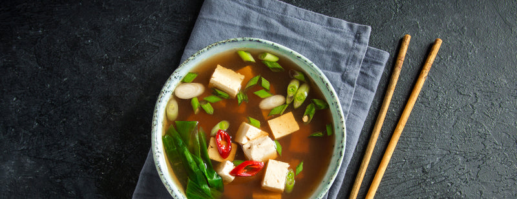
Query: Along the viewing direction, how far away is the tofu cube at 226,80? Reply in plain English.
Result: Roughly 38 cm from the viewpoint.
Query: How wide is the red chili slice at 247,168, for grasping purposes? Reply in plain English.
Result: I'd estimate 1 cm.
Query: Along the viewing direction, how far away is the red chili slice at 247,168? Reply in plain English.
Result: Approximately 38 cm.
Query: In the real world, how wide is the tofu cube at 226,80? Reply in plain English.
Result: Something like 2 cm.
